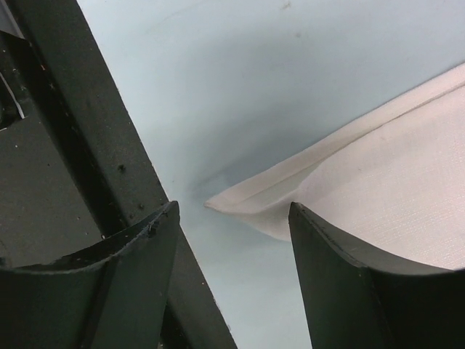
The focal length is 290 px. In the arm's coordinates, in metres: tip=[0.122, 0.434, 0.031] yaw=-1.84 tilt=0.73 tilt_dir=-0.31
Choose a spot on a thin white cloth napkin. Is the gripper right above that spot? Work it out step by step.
Thin white cloth napkin: at (385, 178)
Going straight down, the gripper lands at: (233, 201)
Error right in the picture ≈ 0.090 m
Error up in the picture ≈ 0.012 m
Picture right, in the arm's axes = (cos(yaw), sin(yaw)) = (cos(-1.84), sin(-1.84)) = (-0.266, -0.964)
Picture up, in the arm's axes = (-sin(yaw), cos(yaw)) = (0.964, -0.266)
Move = error right · picture right + error up · picture up = 0.090 · (-0.266, -0.964) + 0.012 · (0.964, -0.266) = (-0.012, -0.090) m
Goal = tip + move = (0.122, 0.434) + (-0.012, -0.090) = (0.110, 0.344) m
Length of the move = √((-0.012)² + (-0.090)²) = 0.091 m
Lined up (within 0.02 m)? 0.091 ≥ 0.02, so no
